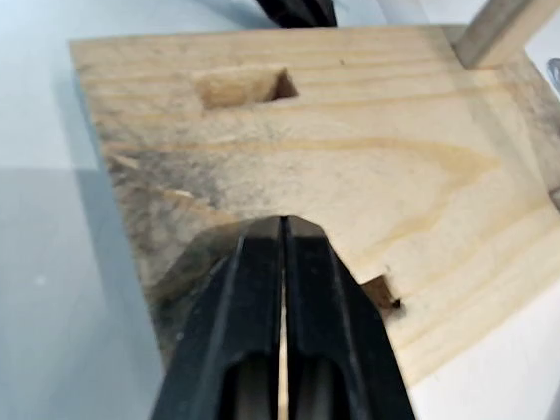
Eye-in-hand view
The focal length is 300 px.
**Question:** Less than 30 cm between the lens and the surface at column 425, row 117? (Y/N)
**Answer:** Y

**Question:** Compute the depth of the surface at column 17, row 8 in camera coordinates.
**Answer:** approximately 15.0 cm

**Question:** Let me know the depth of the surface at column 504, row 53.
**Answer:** approximately 16.9 cm

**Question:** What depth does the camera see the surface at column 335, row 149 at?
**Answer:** approximately 11.8 cm

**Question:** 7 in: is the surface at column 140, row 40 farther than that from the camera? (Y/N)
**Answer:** N

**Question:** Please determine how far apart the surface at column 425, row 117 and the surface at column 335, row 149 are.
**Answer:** approximately 5.0 cm

